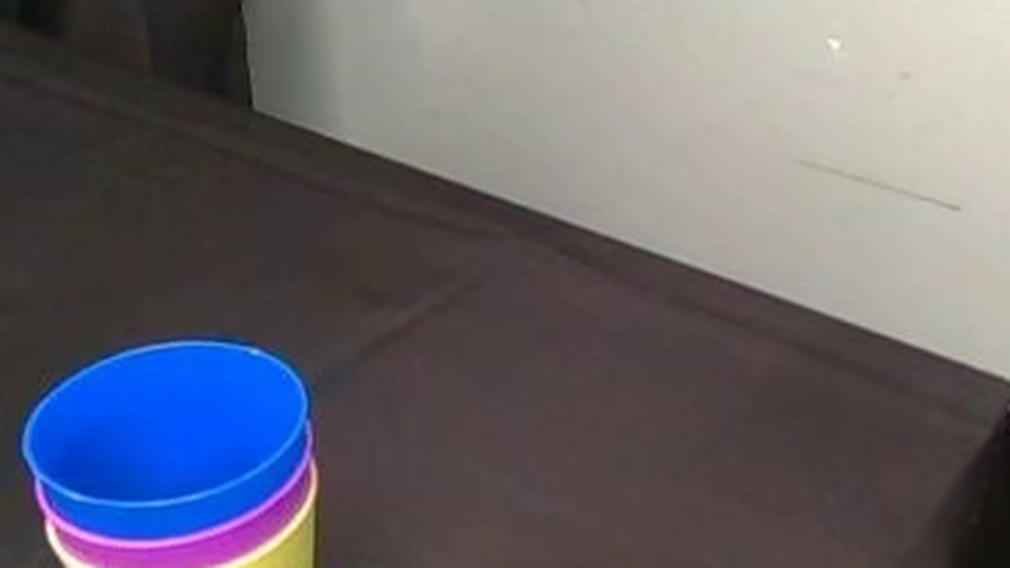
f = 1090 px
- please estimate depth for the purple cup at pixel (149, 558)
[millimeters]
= 241
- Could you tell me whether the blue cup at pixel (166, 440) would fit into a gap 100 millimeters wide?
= yes
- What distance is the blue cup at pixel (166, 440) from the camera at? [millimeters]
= 288
